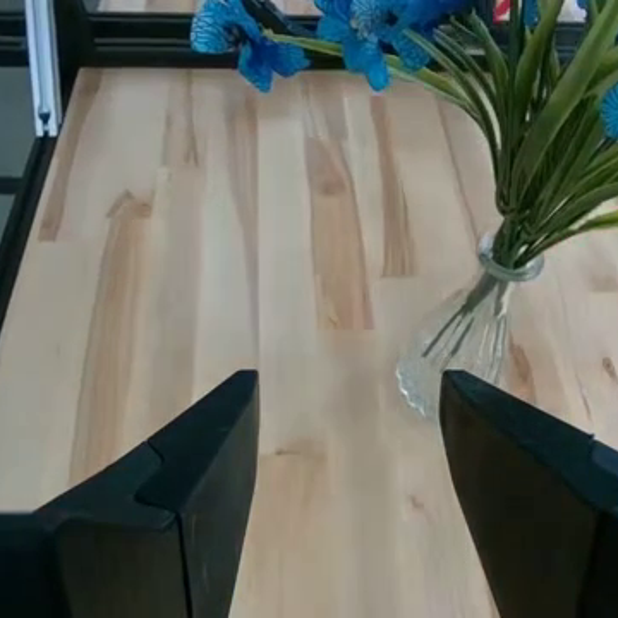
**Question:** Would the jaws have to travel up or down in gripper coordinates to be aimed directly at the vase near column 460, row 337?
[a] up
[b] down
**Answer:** b

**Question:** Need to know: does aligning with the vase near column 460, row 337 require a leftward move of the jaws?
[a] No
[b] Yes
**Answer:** a

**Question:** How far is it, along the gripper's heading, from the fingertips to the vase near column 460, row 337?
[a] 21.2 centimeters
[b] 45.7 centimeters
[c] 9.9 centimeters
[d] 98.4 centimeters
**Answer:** a

